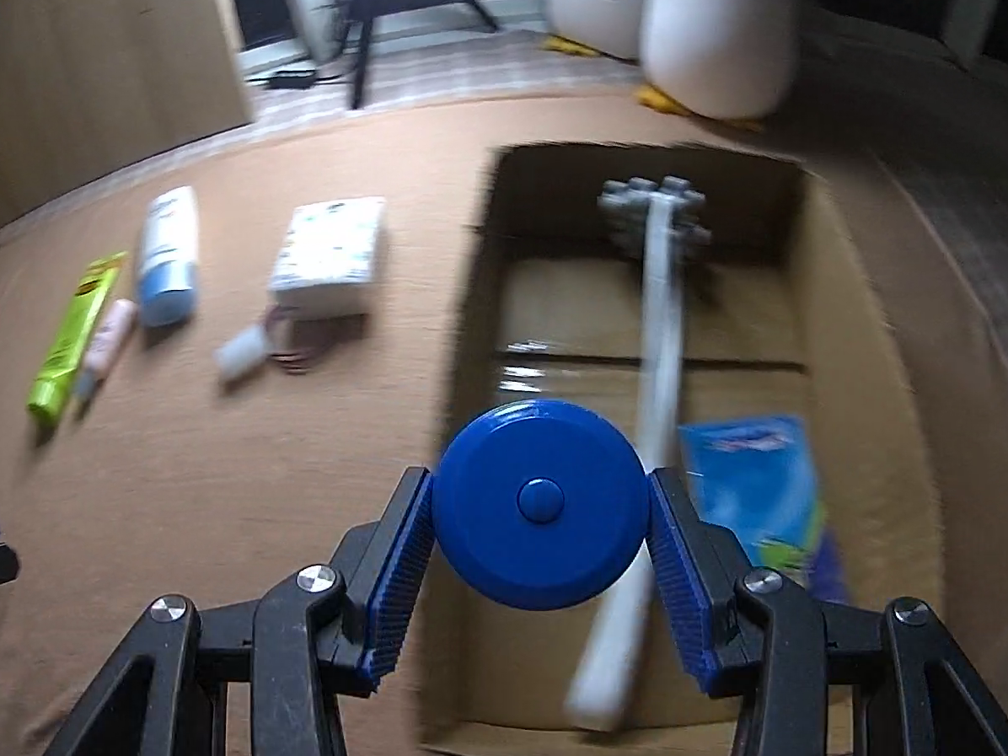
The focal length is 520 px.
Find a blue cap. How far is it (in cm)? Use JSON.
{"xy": [537, 493], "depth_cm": 10.7}
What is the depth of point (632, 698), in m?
0.16
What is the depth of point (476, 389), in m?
0.20
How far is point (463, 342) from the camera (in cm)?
19.2
